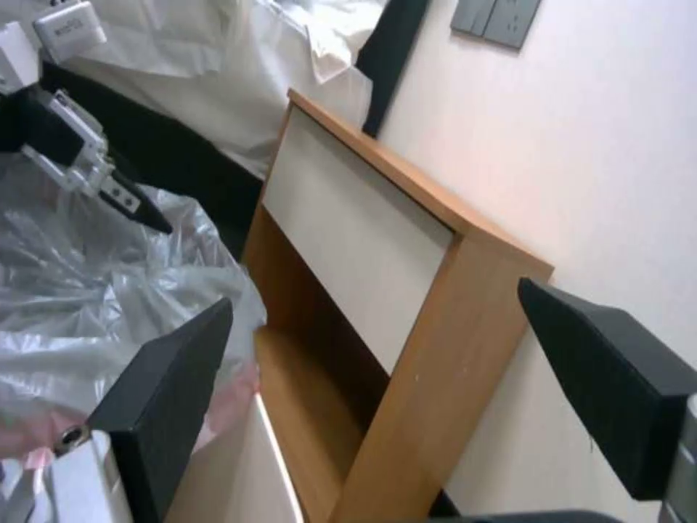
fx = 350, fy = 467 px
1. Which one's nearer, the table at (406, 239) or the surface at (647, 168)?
table at (406, 239)
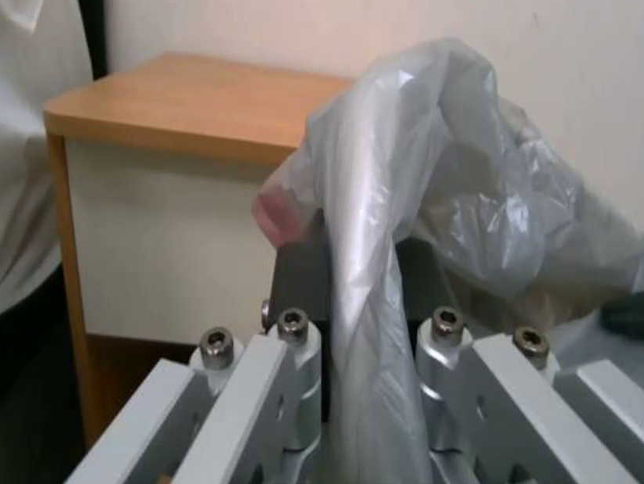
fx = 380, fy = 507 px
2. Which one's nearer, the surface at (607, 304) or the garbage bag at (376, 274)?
garbage bag at (376, 274)
